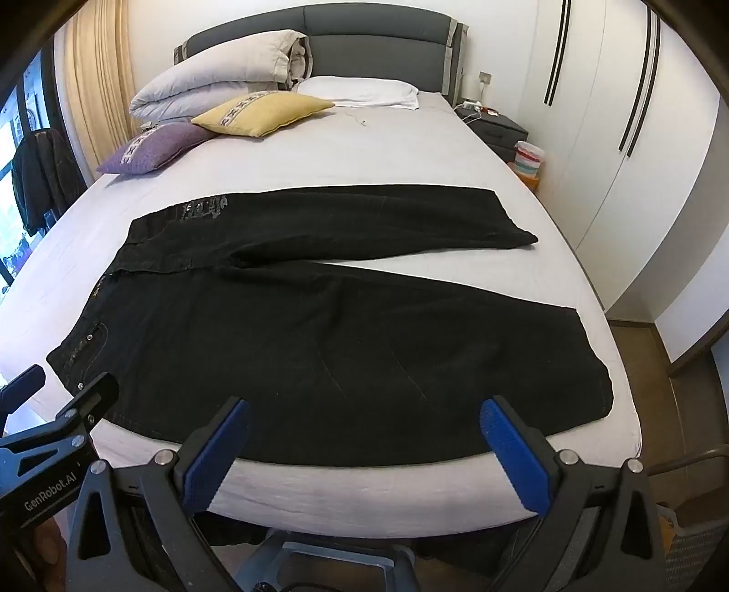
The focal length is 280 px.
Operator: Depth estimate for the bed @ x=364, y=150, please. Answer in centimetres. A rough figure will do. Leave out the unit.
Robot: 72
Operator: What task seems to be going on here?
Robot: It looks like the black trousers on the bed are being laid out or folded.
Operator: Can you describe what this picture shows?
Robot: A pair of black trousers is spread out on a bed with a white sheet, with pillows and cushions near the headboard, a white wardrobe to the right and gripper jaws in the foreground.
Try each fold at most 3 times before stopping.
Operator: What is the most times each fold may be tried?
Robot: 3 times
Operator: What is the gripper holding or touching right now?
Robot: Nothing that can be seen.
